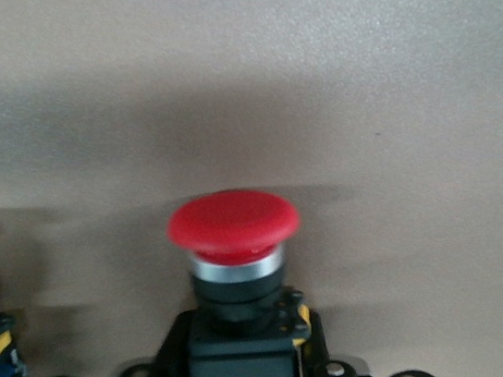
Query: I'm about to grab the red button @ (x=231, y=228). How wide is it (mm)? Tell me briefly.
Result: Around 40 millimetres, I'd say.
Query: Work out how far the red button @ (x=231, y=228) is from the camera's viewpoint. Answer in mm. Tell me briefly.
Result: The red button @ (x=231, y=228) sits about 123 millimetres away.
